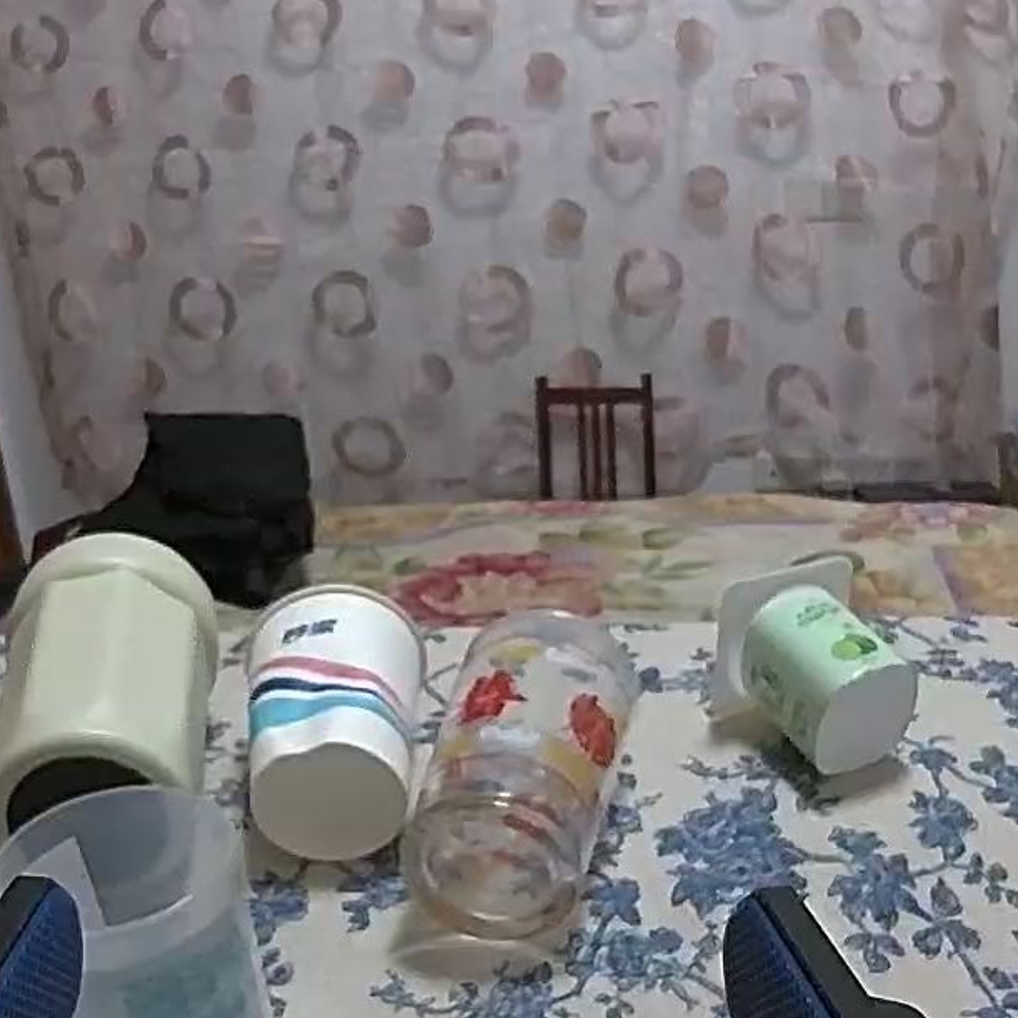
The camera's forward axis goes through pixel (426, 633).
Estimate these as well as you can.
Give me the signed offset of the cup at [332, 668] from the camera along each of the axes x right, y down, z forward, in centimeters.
[-2.4, 1.6, 34.2]

